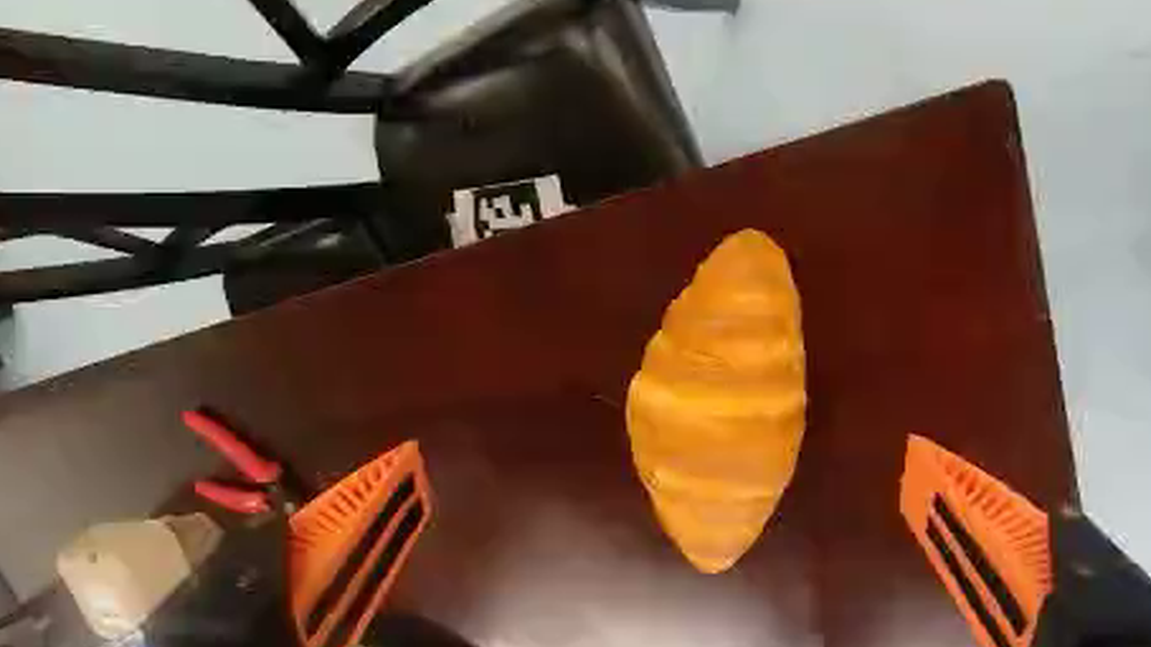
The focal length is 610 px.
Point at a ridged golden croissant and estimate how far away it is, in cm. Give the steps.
Location: (718, 386)
Edges: (627, 402), (804, 402)
Size in pixels = 804 - 627 = 177 px
Physical size: about 6.4 cm
Depth = focal length * physical size / size in pixels = 610 * 6.4 / 177 = 22.1 cm
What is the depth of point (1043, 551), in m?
0.125
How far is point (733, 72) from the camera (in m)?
0.866
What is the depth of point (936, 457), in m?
0.166
